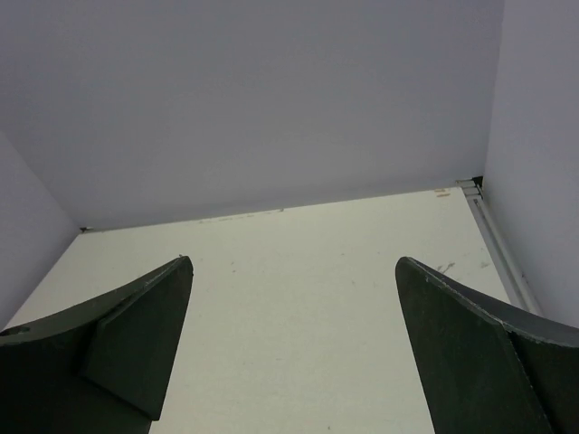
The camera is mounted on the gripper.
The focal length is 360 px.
For this image, is the camera closer to the surface at (300, 193) or not, when compared with the surface at (345, 70)? Return a boolean. False
What distance is the surface at (349, 224) from the camera at? Answer in inches. 33.0 inches
Compare the surface at (14, 146) with the surface at (413, 358): which one is closer to the camera? The surface at (413, 358)
depth of the surface at (264, 271)
Answer in inches. 30.9 inches
Find the distance between the surface at (345, 70) and the surface at (349, 224). Answer in inches. 13.3 inches
Please estimate how far the surface at (206, 105) lies from the surface at (300, 193). Answer in inches. 12.6 inches
